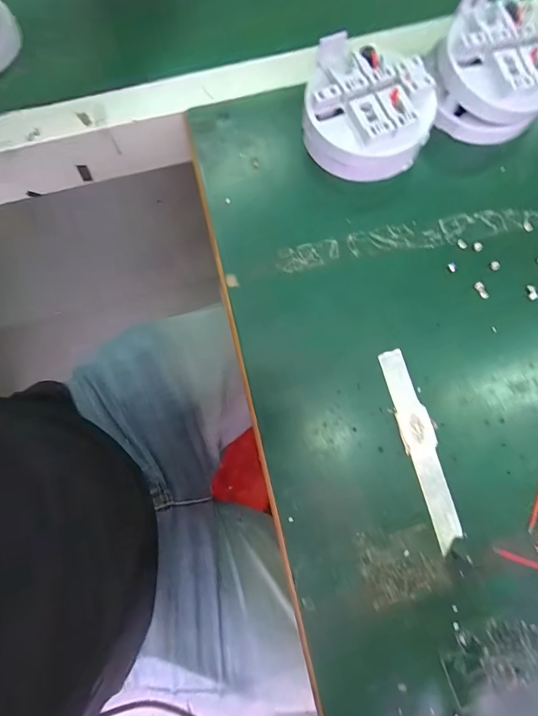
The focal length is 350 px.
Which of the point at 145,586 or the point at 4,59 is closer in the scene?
the point at 145,586

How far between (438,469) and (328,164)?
0.26 meters

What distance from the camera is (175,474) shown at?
0.40 meters

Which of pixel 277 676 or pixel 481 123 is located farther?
pixel 277 676

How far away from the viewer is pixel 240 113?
33.6 cm

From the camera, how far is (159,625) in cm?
34.9

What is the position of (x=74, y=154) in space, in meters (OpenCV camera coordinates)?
(-0.185, -0.194, 0.330)

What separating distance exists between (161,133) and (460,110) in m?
0.27

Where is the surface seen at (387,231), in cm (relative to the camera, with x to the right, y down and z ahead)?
(9.9, -10.6, 29.0)

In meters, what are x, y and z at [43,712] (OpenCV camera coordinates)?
(-0.148, 0.234, 0.228)

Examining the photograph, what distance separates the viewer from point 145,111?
1.030 feet

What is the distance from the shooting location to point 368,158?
0.28m

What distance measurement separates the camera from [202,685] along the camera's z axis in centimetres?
35.7

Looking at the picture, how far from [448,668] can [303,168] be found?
48.3 cm

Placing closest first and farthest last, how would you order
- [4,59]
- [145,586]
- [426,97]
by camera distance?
[426,97] → [145,586] → [4,59]

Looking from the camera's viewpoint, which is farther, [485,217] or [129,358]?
[129,358]

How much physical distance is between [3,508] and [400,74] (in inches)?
18.20

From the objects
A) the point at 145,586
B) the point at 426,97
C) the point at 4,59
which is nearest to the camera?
the point at 426,97

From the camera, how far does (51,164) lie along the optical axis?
335 mm

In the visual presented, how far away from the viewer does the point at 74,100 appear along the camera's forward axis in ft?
1.07

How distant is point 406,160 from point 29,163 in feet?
1.12

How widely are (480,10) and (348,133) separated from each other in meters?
0.17

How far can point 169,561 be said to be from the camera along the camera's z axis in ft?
1.20
